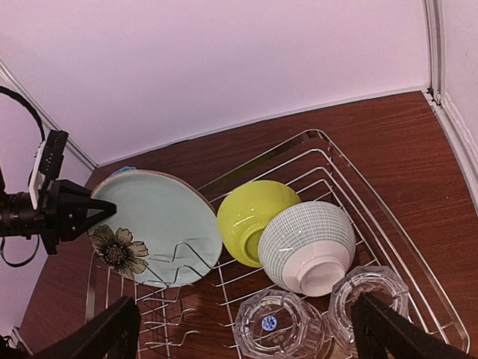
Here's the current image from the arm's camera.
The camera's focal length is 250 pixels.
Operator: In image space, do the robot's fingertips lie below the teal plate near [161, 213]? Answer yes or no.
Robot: yes
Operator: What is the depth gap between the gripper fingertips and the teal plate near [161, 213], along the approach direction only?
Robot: approximately 21.5 centimetres
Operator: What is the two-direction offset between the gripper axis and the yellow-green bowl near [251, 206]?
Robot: right by 0.7 centimetres; down by 5.3 centimetres
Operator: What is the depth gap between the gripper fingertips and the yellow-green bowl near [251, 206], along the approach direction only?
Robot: approximately 18.0 centimetres
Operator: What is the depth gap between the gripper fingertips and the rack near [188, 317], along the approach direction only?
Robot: approximately 16.3 centimetres
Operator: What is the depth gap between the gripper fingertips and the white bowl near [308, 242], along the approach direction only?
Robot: approximately 12.0 centimetres
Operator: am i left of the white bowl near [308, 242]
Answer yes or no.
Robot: yes
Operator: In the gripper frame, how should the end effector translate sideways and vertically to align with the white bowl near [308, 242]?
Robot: right by 5.9 centimetres; down by 5.8 centimetres
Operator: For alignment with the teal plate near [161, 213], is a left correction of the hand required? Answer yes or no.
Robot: yes
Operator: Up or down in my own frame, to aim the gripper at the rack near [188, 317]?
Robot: down
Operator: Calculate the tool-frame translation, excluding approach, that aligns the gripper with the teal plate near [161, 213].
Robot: left by 11.0 centimetres; down by 8.6 centimetres
